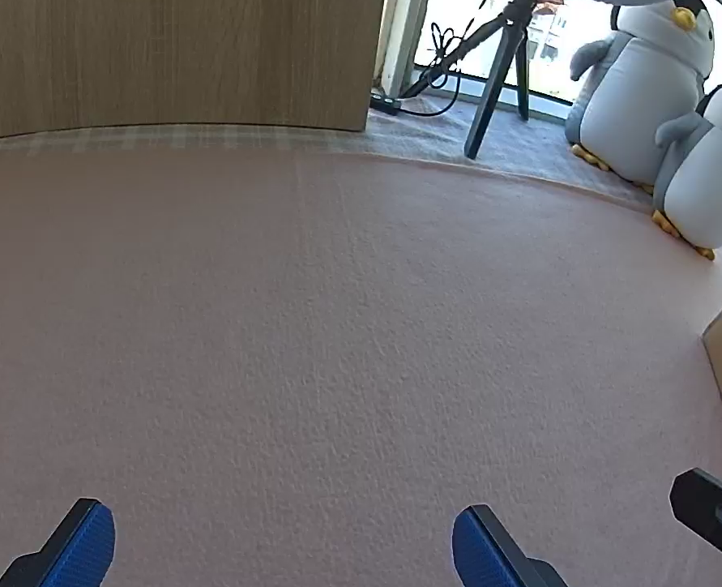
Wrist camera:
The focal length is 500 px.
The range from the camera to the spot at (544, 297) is 0.371 m.
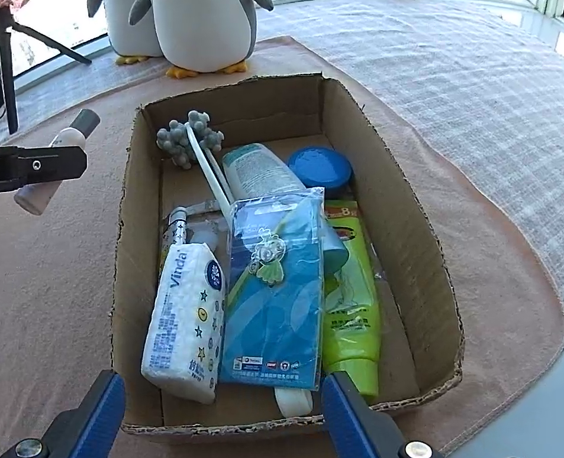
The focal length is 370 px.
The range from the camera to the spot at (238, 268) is 0.208 m.
